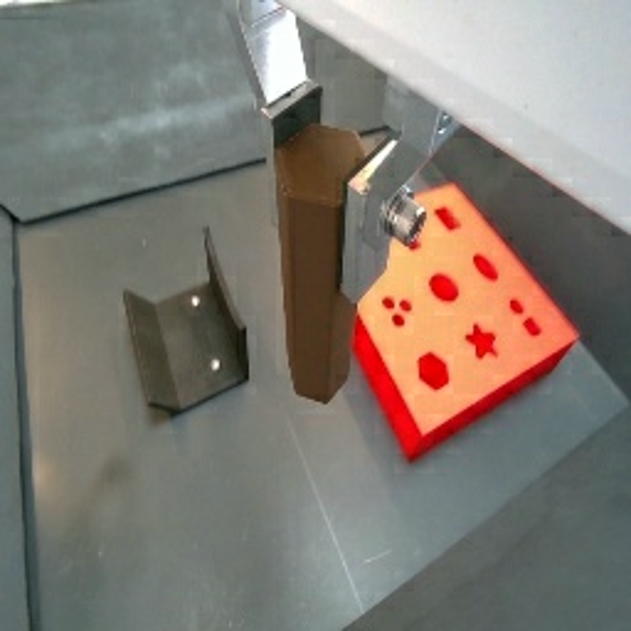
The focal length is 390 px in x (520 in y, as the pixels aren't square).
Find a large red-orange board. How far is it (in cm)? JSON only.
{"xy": [454, 326], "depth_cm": 43.0}
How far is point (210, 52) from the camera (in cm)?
58.8
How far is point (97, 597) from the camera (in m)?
0.32
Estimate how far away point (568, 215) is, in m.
0.50
